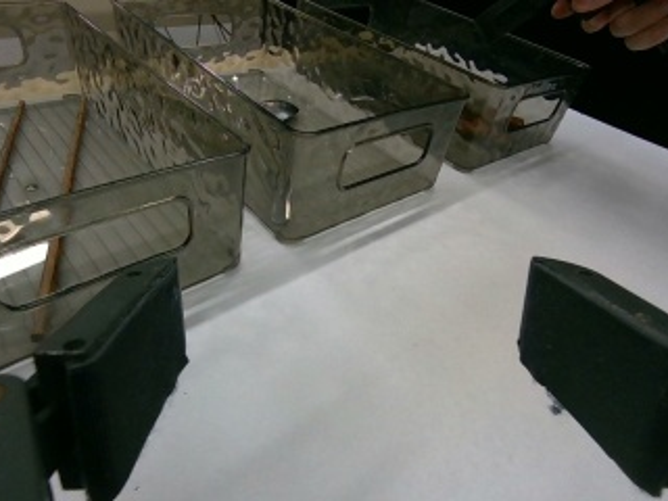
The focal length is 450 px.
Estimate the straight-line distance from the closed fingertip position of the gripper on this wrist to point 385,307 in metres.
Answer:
0.144

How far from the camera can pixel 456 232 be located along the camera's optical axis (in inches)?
12.64

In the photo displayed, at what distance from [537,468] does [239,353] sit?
140 millimetres

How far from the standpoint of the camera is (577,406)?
0.274 feet

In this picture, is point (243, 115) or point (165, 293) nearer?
point (165, 293)

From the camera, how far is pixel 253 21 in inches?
18.00

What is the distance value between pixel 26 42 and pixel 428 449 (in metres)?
0.403

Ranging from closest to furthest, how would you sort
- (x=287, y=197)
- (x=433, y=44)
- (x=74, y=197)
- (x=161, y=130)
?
(x=74, y=197), (x=287, y=197), (x=161, y=130), (x=433, y=44)

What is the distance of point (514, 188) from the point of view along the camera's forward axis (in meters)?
0.386

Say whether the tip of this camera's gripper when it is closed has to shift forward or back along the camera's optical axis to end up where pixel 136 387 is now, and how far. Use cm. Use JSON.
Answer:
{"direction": "back", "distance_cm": 3.9}

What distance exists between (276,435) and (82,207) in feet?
0.390

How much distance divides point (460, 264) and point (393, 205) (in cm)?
6.8

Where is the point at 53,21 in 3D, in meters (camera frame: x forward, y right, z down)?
(0.344, -0.222, -0.181)

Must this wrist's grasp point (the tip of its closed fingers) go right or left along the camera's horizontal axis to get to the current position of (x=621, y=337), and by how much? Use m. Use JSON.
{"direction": "right", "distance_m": 0.040}

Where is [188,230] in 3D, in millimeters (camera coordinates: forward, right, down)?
(214, -70, -10)

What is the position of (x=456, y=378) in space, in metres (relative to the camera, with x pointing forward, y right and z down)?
(0.224, 0.060, 0.063)

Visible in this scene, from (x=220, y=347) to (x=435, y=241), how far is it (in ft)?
0.540

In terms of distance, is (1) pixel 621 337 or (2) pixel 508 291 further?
(2) pixel 508 291

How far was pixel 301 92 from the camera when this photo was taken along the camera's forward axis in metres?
0.450

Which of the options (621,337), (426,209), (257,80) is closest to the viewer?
(621,337)

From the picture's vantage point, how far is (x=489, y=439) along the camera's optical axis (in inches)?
7.96

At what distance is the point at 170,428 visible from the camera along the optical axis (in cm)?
18.0

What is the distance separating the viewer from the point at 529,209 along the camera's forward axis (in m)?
0.364

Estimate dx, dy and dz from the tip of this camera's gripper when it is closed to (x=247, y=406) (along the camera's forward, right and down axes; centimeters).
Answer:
(8.0, -4.3, 6.1)

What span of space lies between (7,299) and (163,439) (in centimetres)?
11.0

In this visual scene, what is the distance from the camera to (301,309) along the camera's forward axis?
24.1 centimetres

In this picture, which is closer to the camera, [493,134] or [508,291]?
[508,291]
